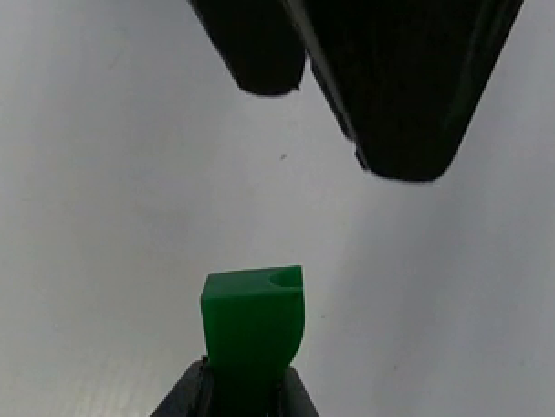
Input: For this image, determine the depth of pixel (53, 123). (Unit: millimetres) Reply in plain English.
Output: 335 mm.
Input: How far do you reckon pixel (53, 123) is from pixel (413, 242) (millimetres)? Reply in plain English.
Output: I get 174 mm.
Input: Pixel (207, 392) is how far from the camera (millimetres)? Reply in plain English.
Output: Pixel (207, 392) sits about 123 mm away.
Input: distance camera pixel (486, 330)
(Unit: millimetres) Reply in plain English.
Output: The depth is 321 mm.
Input: What's the distance to pixel (128, 341) from the camera position (millimetres)? Reply in plain English.
Output: 315 mm or so.
Input: Quick one: depth of pixel (280, 185) (millimetres)? Reply in plain English.
Output: Approximately 332 mm.
